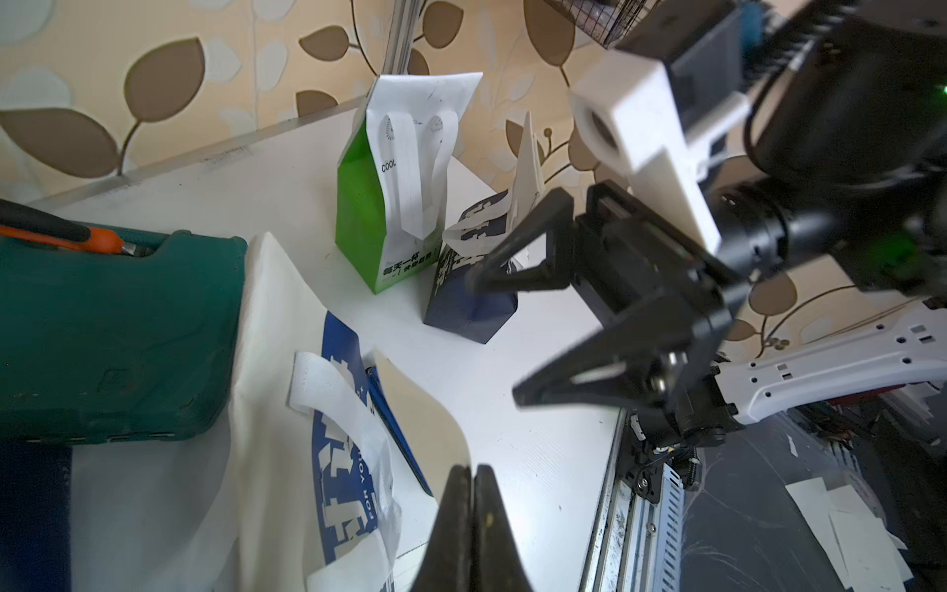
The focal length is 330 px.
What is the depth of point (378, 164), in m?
0.320
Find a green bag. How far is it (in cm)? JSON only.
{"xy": [392, 165], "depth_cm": 32.7}
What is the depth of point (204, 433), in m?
0.312
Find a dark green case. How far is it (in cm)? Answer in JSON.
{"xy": [120, 334], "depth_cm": 27.9}
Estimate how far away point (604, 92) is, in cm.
12.6
